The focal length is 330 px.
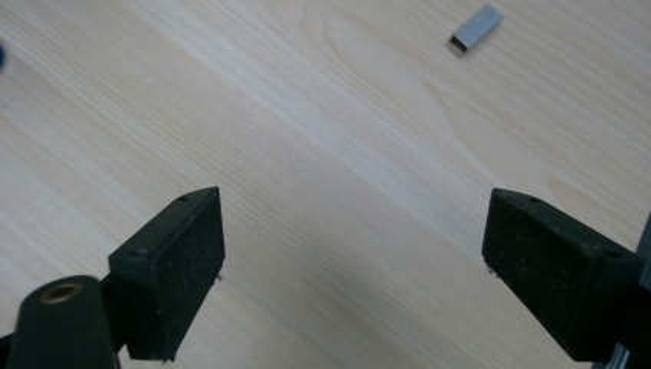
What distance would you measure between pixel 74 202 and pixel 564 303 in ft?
0.61

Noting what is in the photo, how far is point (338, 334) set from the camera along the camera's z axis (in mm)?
151

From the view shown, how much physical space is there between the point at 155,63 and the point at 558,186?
0.751 ft

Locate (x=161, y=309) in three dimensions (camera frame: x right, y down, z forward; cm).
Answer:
(-3.2, 2.4, 6.4)

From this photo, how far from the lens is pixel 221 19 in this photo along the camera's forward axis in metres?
0.19

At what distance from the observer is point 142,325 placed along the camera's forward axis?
64mm

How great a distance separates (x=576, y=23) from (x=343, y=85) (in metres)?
0.17

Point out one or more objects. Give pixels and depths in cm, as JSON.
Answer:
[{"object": "small grey staple strip", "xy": [476, 28], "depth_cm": 19.7}]

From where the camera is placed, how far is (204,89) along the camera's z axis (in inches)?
6.89

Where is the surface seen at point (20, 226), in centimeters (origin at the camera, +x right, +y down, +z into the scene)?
(-13.5, 1.9, 14.7)

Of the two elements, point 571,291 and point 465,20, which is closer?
point 571,291

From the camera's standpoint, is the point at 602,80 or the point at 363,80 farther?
the point at 602,80

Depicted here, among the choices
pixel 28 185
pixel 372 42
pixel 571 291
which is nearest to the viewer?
pixel 571 291

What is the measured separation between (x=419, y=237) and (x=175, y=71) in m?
0.15

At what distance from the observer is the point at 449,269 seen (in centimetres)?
16.5

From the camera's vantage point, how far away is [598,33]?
8.60 inches

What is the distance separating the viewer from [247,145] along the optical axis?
0.17m

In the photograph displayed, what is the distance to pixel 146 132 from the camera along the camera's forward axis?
16.5 centimetres
